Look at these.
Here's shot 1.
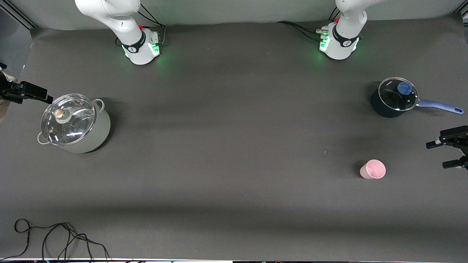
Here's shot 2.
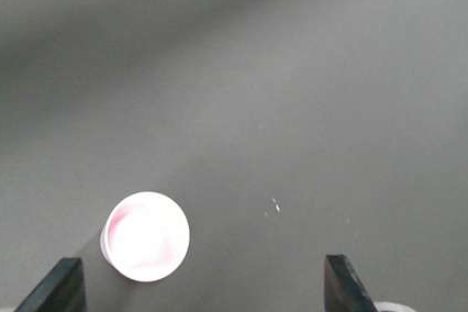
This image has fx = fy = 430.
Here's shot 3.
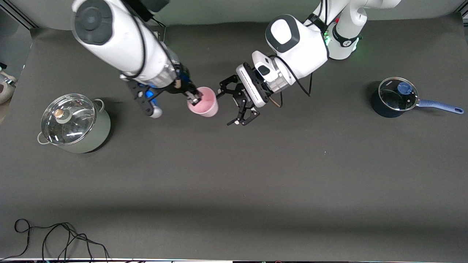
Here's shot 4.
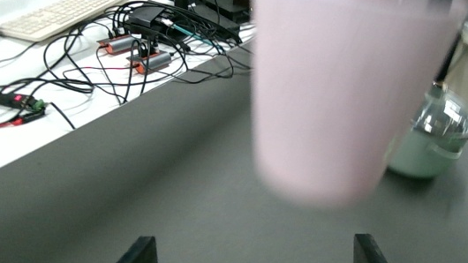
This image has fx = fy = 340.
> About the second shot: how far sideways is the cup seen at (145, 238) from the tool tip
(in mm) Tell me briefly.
It comes to 77 mm to the left.
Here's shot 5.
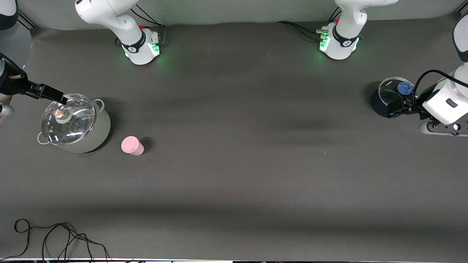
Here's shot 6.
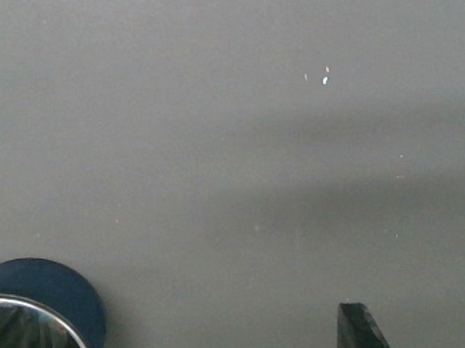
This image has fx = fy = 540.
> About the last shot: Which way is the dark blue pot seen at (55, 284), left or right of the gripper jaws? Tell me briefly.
Left!
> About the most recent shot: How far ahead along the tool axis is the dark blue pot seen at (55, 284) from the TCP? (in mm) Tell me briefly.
Around 369 mm to go.
